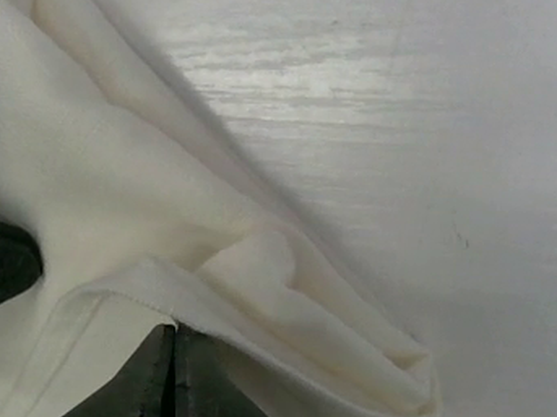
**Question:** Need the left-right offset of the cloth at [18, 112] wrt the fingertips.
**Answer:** Left 4.4 cm

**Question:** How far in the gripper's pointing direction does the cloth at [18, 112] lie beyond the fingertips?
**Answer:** 6.0 cm

